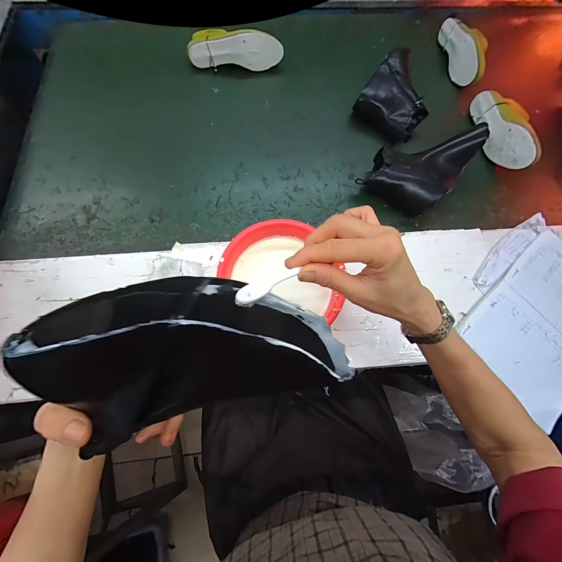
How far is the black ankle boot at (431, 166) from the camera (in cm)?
53.9
